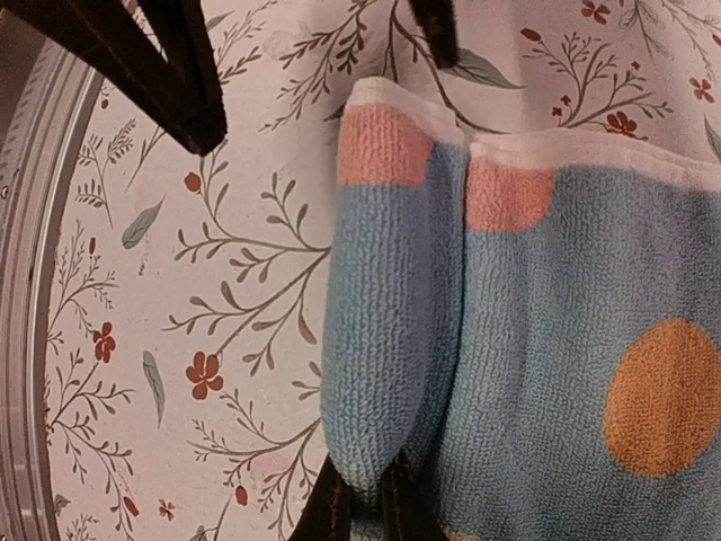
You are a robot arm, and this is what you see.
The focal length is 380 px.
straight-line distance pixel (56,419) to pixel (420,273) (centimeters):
21
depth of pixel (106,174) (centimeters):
16
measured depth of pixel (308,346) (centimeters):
12
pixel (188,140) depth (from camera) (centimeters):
8
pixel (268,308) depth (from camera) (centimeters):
13
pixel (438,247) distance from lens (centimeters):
10
